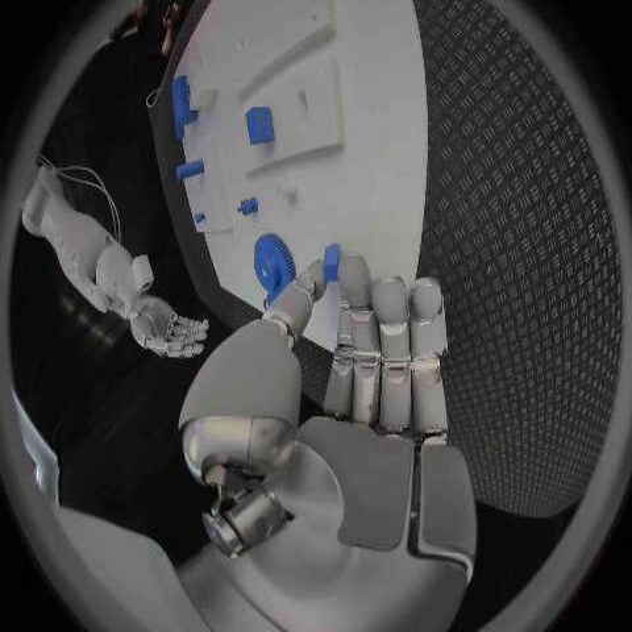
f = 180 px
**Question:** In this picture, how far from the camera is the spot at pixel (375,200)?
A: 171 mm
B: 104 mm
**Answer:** B

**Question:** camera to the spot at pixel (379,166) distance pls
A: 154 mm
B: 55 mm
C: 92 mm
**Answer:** C

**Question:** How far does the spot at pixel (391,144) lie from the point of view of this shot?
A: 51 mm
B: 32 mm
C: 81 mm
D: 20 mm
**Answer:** C

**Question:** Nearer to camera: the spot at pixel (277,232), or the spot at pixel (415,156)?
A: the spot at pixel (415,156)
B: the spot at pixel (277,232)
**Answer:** A

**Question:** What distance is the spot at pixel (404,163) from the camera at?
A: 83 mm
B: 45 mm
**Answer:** A

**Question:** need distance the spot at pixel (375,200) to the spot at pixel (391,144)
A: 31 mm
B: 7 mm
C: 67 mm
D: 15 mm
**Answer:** A

